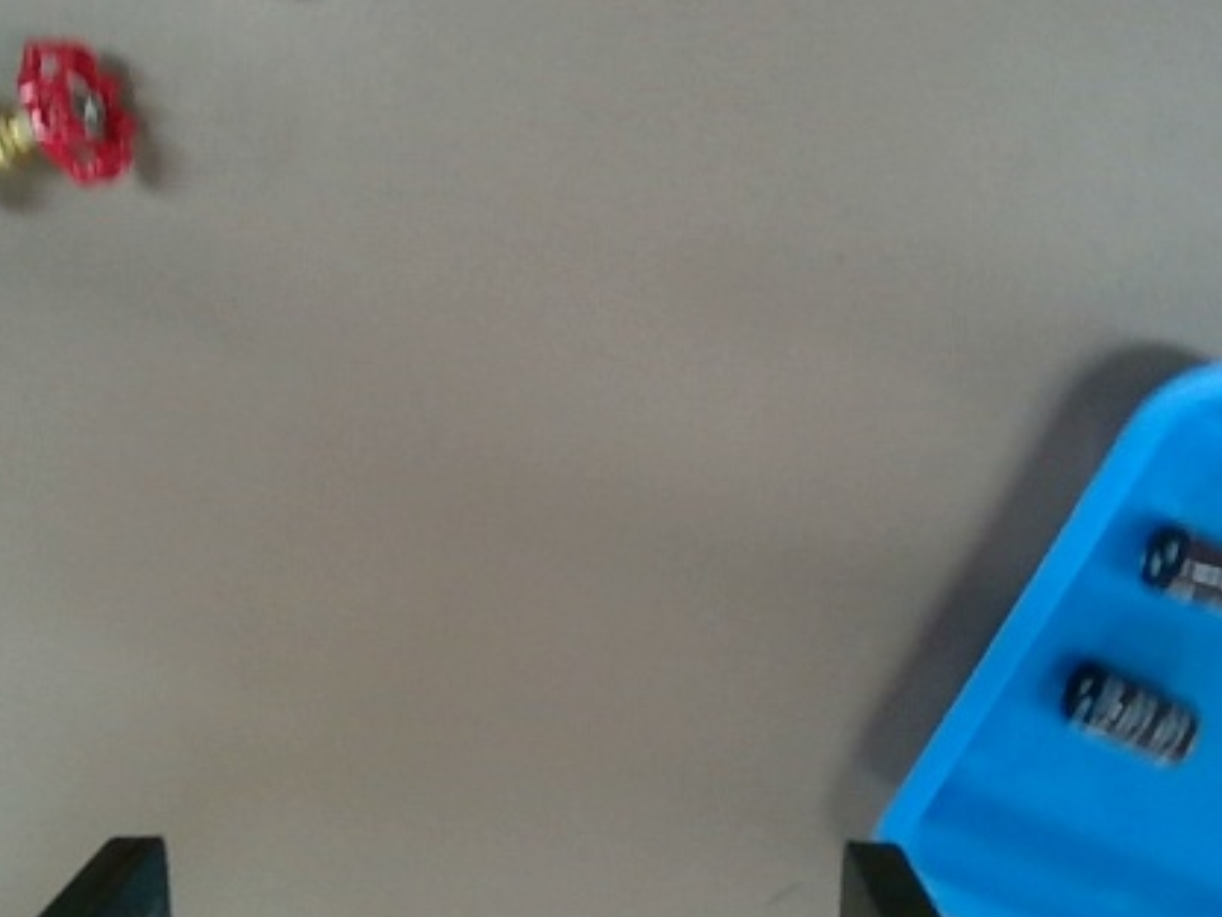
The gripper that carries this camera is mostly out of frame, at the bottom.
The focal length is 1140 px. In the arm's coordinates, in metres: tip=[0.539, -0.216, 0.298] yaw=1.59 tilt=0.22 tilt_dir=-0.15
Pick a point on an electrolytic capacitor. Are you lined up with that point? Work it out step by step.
Electrolytic capacitor: at (1185, 562)
Going straight down, the gripper lands at: (577, 391)
Error right in the image ≈ 0.237 m
Error up in the image ≈ -0.065 m
Image right, in the arm's axes = (cos(yaw), sin(yaw)) = (cos(1.59), sin(1.59)) = (-0.019, 1.000)
Image up, in the arm's axes = (-sin(yaw), cos(yaw)) = (-1.000, -0.019)
Move = error right × image right + error up × image up = 0.237 × (-0.019, 1.000) + (-0.065) × (-1.000, -0.019) = (0.060, 0.238) m
New position = tip + move = (0.539, -0.216) + (0.060, 0.238) = (0.599, 0.022) m
Distance to move = √(0.060² + 0.238²) = 0.245 m
Lined up (within 0.02 m)? 0.245 ≥ 0.02, so no
